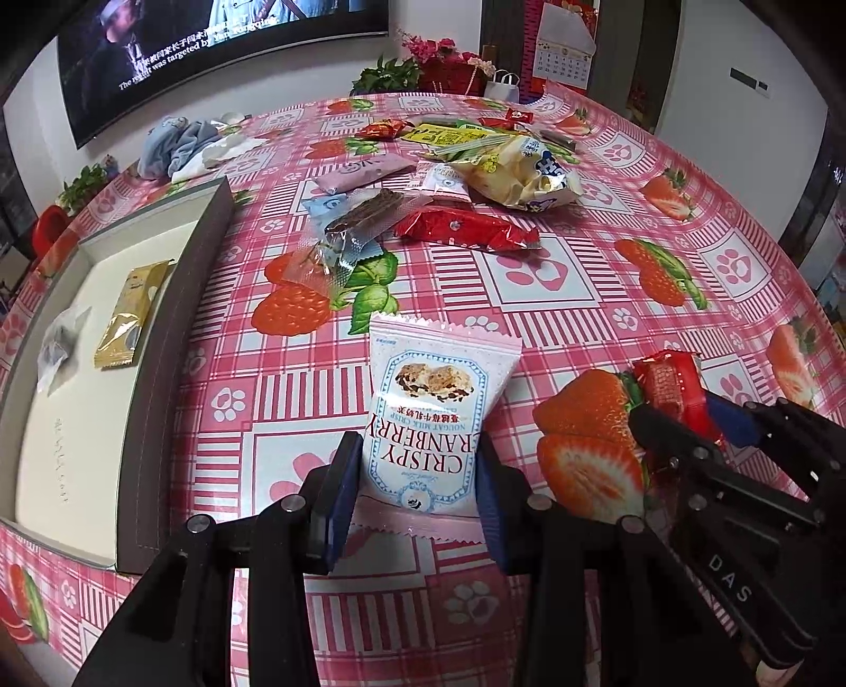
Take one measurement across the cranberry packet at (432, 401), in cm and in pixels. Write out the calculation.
True span ≈ 7.0 cm
Edges: (412, 510), (448, 323)
Span in pixels = √((448 − 412)² + (510 − 323)²) = 190 px
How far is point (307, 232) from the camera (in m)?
0.209
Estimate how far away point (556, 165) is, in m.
0.202
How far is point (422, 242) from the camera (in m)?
0.200
